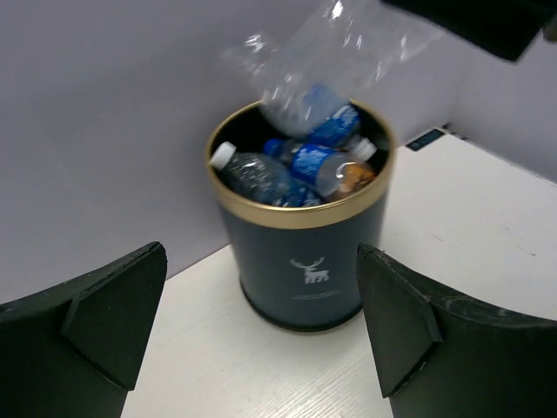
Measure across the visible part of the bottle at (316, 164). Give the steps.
True size ~ 4.9 cm
Edge pixels: (307, 183), (326, 147)
Size in pixels = sqrt((326 - 307)**2 + (183 - 147)**2) = 41 px
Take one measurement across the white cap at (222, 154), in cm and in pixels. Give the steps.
True size ~ 3.2 cm
Edge pixels: (214, 166), (231, 144)
Size in pixels = sqrt((231 - 214)**2 + (166 - 144)**2) = 28 px
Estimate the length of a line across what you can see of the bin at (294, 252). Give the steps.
True size ~ 18.8 cm
Edge pixels: (222, 217), (383, 215)
Size in pixels = sqrt((383 - 222)**2 + (217 - 215)**2) = 161 px
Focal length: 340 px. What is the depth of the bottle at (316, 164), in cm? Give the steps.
Depth = focal length * true size / size in pixels = 340 * 4.9 / 41 = 40.6 cm
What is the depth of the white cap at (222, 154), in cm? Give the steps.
Depth = focal length * true size / size in pixels = 340 * 3.2 / 28 = 38.9 cm
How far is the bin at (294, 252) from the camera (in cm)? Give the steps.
Depth = focal length * true size / size in pixels = 340 * 18.8 / 161 = 39.7 cm
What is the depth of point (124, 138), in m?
0.432
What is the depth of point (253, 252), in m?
0.411
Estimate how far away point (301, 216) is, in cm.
33.1
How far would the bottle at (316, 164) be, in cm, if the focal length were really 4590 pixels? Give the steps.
Depth = focal length * true size / size in pixels = 4590 * 4.9 / 41 = 548.6 cm
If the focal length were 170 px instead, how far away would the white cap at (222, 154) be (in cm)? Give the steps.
Depth = focal length * true size / size in pixels = 170 * 3.2 / 28 = 19.4 cm
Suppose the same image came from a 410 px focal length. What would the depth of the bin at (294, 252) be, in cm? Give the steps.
Depth = focal length * true size / size in pixels = 410 * 18.8 / 161 = 47.9 cm
